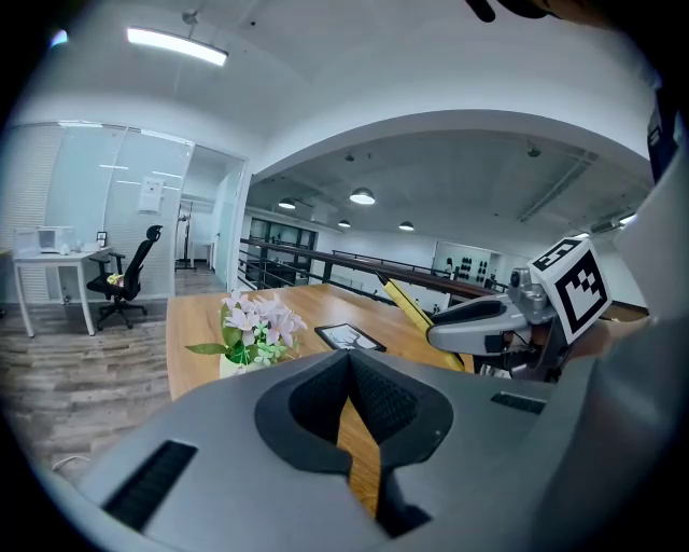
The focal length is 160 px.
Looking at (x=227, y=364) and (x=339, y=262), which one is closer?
(x=227, y=364)

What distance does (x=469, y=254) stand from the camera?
4.972m

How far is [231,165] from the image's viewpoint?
2400 millimetres

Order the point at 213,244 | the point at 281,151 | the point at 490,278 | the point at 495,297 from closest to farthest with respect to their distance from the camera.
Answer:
1. the point at 495,297
2. the point at 281,151
3. the point at 213,244
4. the point at 490,278

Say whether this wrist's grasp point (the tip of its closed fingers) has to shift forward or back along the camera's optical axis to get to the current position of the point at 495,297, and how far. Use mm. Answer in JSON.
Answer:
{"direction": "forward", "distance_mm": 55}

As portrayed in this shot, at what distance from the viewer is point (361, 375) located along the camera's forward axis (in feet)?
0.287

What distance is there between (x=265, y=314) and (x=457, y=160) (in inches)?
150.32

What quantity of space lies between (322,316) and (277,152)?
2596 mm

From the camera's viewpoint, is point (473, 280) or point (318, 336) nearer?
point (318, 336)

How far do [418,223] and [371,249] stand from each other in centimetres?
181.8

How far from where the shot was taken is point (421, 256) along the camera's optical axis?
200.51 inches

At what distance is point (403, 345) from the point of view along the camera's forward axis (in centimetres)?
54.4

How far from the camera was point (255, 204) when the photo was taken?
4738 mm

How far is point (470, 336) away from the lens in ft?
0.417

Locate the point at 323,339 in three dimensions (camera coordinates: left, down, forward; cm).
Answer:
(7.2, 21.3, 50.6)

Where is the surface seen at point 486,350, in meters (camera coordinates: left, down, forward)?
(-0.132, 0.072, 0.116)

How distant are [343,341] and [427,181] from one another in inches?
167.75

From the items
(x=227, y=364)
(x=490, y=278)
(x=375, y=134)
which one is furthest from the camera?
(x=490, y=278)

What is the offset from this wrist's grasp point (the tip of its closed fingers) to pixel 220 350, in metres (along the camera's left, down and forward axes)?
(0.226, 0.081, 0.116)

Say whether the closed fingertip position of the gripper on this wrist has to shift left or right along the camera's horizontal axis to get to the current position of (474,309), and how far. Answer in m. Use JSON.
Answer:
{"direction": "right", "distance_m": 0.157}

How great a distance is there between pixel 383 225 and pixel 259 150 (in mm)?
4178

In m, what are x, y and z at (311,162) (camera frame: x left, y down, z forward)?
(0.848, -2.796, 3.550)

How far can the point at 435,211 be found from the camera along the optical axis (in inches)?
181.66

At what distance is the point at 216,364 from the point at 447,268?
6.265 meters

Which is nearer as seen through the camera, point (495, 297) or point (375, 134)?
point (495, 297)

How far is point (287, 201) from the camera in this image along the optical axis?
15.571ft

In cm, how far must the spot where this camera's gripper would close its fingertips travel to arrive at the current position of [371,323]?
61.4
